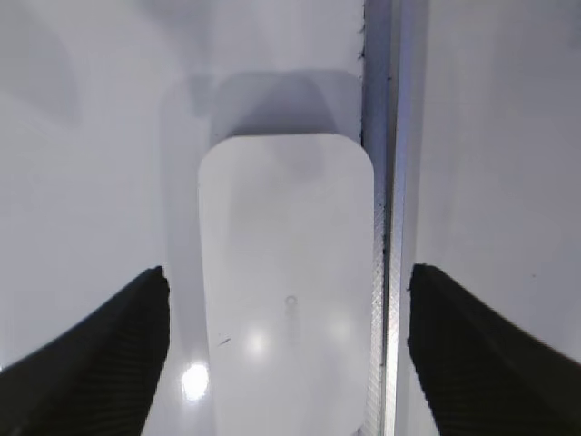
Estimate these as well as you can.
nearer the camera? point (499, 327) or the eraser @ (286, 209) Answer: point (499, 327)
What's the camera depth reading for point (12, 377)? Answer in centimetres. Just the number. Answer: 7.1
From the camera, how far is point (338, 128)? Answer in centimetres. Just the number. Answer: 18.5
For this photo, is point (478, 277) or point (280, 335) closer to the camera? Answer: point (280, 335)
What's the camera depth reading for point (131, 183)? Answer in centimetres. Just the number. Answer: 18.4
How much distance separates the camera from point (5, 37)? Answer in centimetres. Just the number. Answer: 16.3
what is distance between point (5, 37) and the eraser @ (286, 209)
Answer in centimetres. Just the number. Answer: 11.9
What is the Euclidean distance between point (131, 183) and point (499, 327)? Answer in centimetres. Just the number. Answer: 14.7
